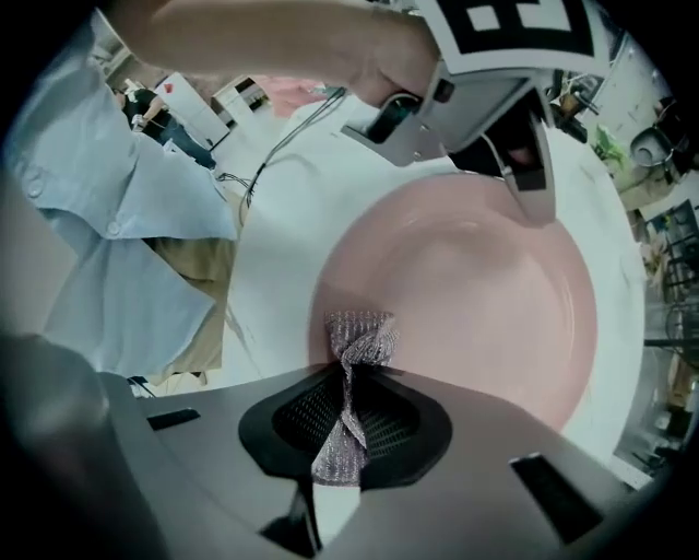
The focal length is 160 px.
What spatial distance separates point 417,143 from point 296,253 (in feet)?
0.44

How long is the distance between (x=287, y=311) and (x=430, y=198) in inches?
6.02

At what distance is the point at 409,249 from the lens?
0.414 feet

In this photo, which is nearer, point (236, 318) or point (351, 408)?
point (351, 408)

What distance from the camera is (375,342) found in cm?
10.7

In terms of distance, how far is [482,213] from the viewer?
0.363 feet

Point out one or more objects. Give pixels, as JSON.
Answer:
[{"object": "silvery mesh scrubber", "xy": [355, 361]}]

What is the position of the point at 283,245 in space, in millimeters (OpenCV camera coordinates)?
(-68, -37, 159)

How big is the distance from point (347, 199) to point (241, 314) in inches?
6.40

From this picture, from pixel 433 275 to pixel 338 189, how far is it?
125mm

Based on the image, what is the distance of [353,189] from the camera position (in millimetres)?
153

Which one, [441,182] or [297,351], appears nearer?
[441,182]

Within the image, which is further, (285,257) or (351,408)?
(285,257)

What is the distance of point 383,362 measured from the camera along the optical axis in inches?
4.16

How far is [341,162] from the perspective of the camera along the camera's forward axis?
6.47 inches

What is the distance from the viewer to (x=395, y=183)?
14.5 centimetres

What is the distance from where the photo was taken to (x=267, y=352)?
0.463ft

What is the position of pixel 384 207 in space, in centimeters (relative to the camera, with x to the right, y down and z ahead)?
(2.5, -5.4, 11.2)
